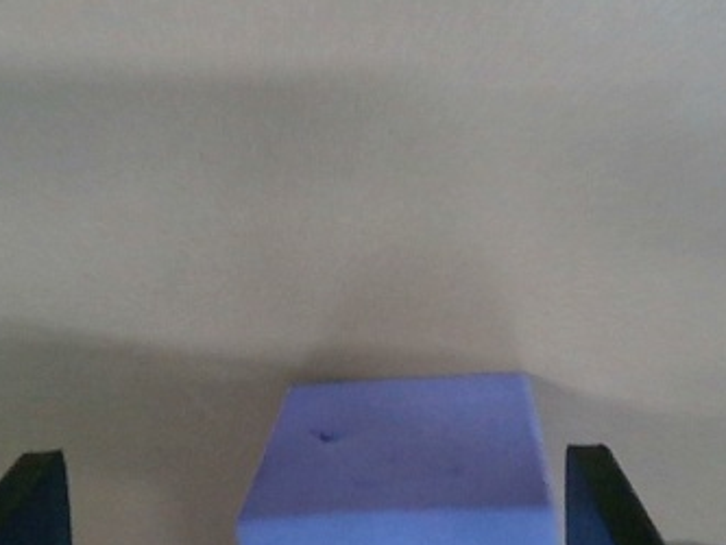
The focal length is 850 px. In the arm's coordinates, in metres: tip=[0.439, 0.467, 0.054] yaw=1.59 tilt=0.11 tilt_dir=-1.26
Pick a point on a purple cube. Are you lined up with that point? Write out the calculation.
Purple cube: at (400, 513)
Going straight down, the gripper lands at: (318, 463)
Error right in the picture ≈ 0.016 m
Error up in the picture ≈ -0.003 m
Picture right, in the arm's axes = (cos(yaw), sin(yaw)) = (cos(1.59), sin(1.59)) = (-0.019, 1.000)
Picture up, in the arm's axes = (-sin(yaw), cos(yaw)) = (-1.000, -0.019)
Move = error right × picture right + error up × picture up = 0.016 × (-0.019, 1.000) + (-0.003) × (-1.000, -0.019) = (0.003, 0.016) m
Goal = tip + move = (0.439, 0.467) + (0.003, 0.016) = (0.442, 0.483) m
Distance to move = √(0.003² + 0.016²) = 0.016 m
Lined up (within 0.02 m)? 0.016 < 0.02, so yes
